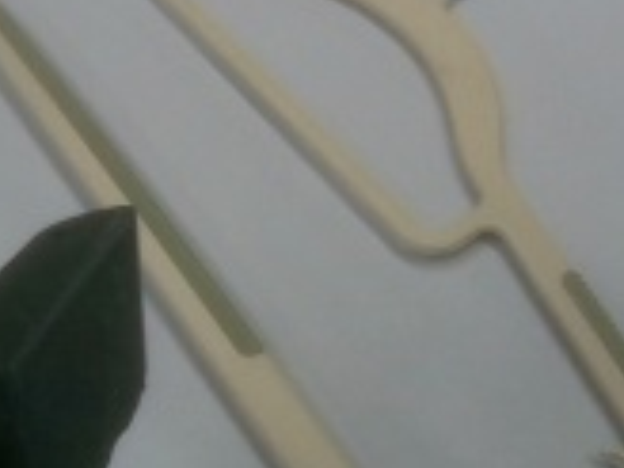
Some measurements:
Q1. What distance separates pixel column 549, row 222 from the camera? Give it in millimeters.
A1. 220 mm.

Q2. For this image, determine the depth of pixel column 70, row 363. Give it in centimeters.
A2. 8 cm.

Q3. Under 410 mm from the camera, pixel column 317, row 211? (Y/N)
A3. Y.

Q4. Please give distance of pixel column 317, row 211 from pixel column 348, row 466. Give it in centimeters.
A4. 7 cm.

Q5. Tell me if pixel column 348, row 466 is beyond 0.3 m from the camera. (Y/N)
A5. N.

